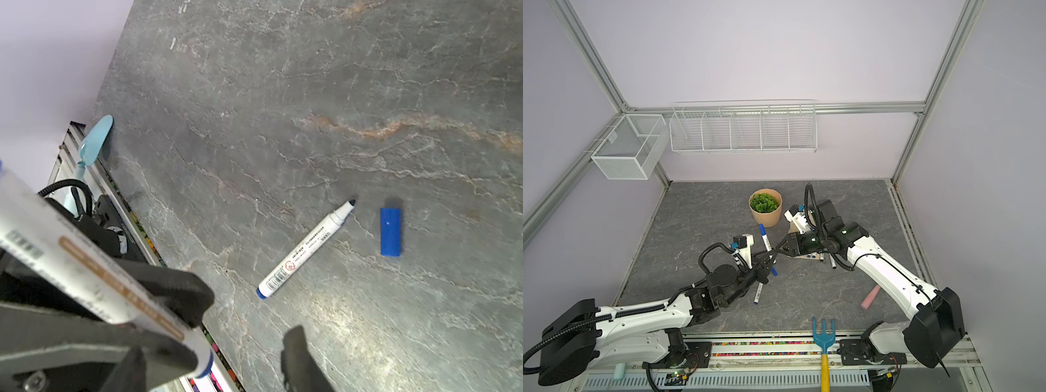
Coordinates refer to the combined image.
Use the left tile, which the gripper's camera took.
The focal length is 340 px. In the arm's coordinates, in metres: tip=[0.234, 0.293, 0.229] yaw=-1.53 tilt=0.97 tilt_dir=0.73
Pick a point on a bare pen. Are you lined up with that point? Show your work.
Bare pen: at (305, 249)
Spot straight below the gripper: (416, 294)
Error right in the picture ≈ -0.079 m
Error up in the picture ≈ 0.031 m
Picture right, in the arm's axes = (cos(yaw), sin(yaw)) = (cos(-1.53), sin(-1.53)) = (0.041, -0.999)
Picture up, in the arm's axes = (-sin(yaw), cos(yaw)) = (0.999, 0.041)
Move = error right × picture right + error up × picture up = -0.079 × (0.041, -0.999) + 0.031 × (0.999, 0.041) = (0.028, 0.080) m
New position = tip + move = (0.234, 0.293) + (0.028, 0.080) = (0.262, 0.373) m
Length of the move = √(0.028² + 0.080²) = 0.085 m
Lined up (within 0.02 m)? 0.085 ≥ 0.02, so no
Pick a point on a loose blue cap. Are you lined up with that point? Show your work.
Loose blue cap: at (389, 231)
Spot straight below the gripper: (416, 294)
Error right in the picture ≈ -0.009 m
Error up in the picture ≈ 0.042 m
Picture right, in the arm's axes = (cos(yaw), sin(yaw)) = (cos(-1.53), sin(-1.53)) = (0.041, -0.999)
Picture up, in the arm's axes = (-sin(yaw), cos(yaw)) = (0.999, 0.041)
Move = error right × picture right + error up × picture up = -0.009 × (0.041, -0.999) + 0.042 × (0.999, 0.041) = (0.042, 0.011) m
New position = tip + move = (0.234, 0.293) + (0.042, 0.011) = (0.276, 0.304) m
Length of the move = √(0.042² + 0.011²) = 0.043 m
Lined up (within 0.02 m)? 0.043 ≥ 0.02, so no
